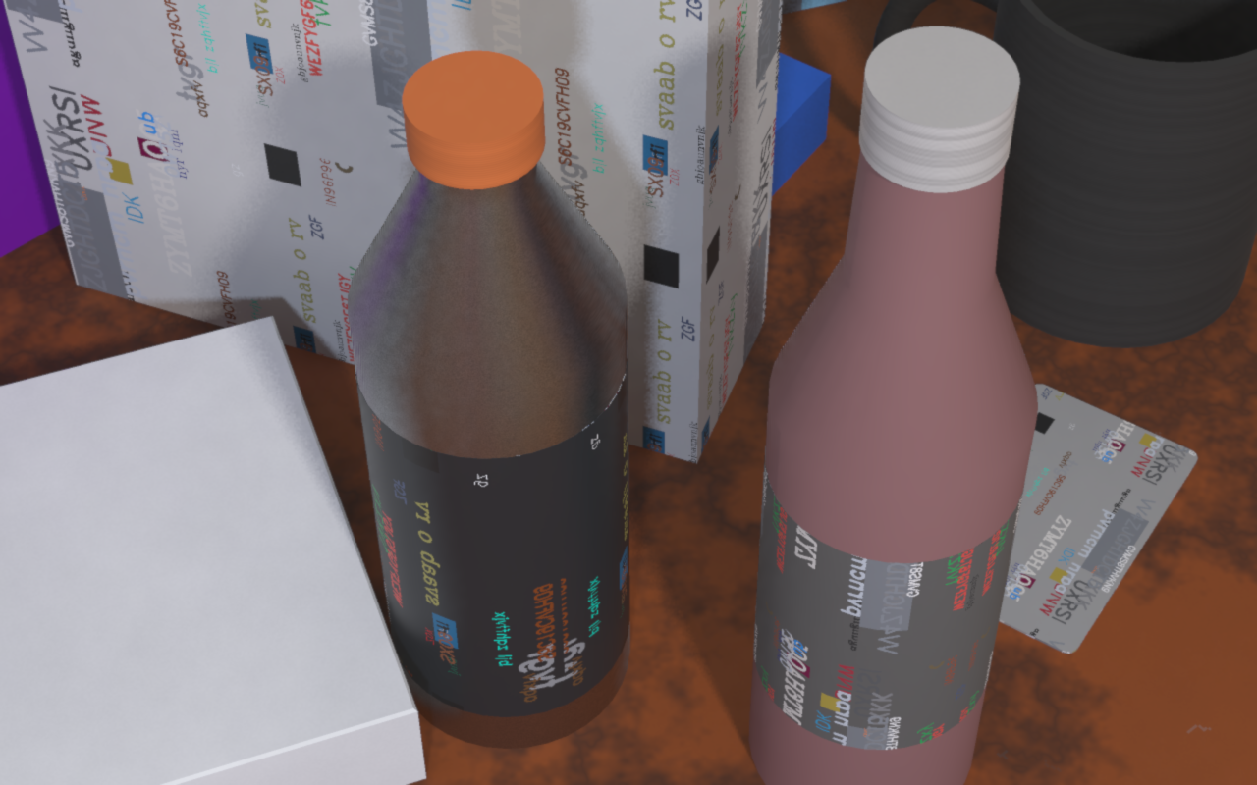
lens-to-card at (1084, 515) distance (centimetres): 67.8
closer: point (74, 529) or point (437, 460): point (437, 460)
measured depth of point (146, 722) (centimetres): 59.4
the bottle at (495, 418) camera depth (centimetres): 52.8
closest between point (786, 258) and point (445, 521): point (445, 521)
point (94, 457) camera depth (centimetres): 65.3
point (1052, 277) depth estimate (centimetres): 71.0
